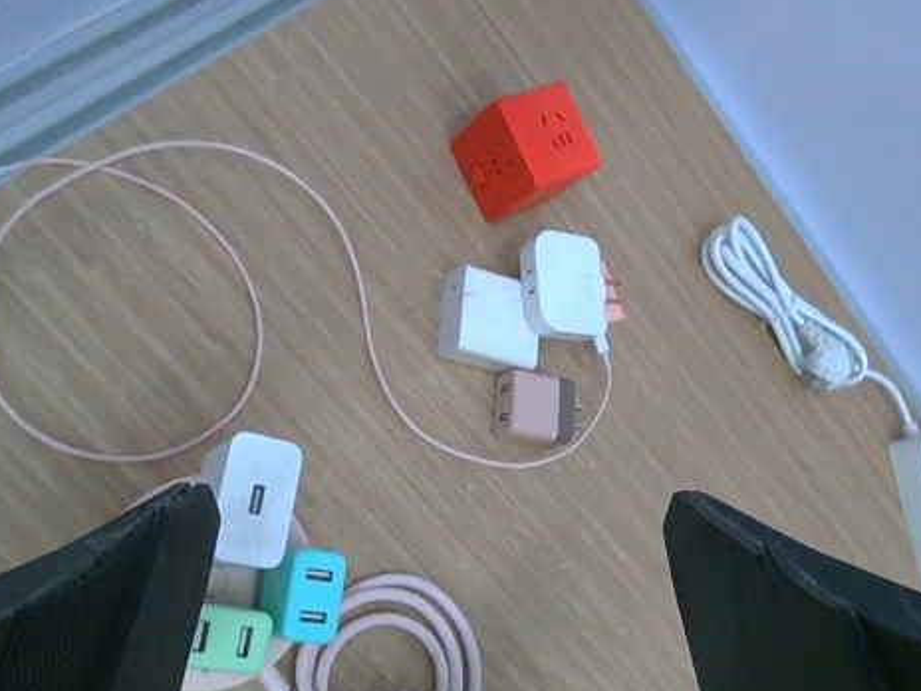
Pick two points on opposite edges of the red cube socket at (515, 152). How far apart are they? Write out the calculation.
True span ≈ 8.1 cm
Edges: (465, 178), (583, 119)
Apparent span = √((583 - 465)² + (178 - 119)²) = 132 px
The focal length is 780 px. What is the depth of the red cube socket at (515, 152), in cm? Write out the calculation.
Distance = focal length × true span / apparent span = 780 × 8.1 / 132 = 47.9 cm
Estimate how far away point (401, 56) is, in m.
0.500
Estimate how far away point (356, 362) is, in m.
0.447
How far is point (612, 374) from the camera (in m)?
0.539
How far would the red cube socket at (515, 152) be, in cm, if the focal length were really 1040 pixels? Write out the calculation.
Distance = focal length × true span / apparent span = 1040 × 8.1 / 132 = 63.8 cm
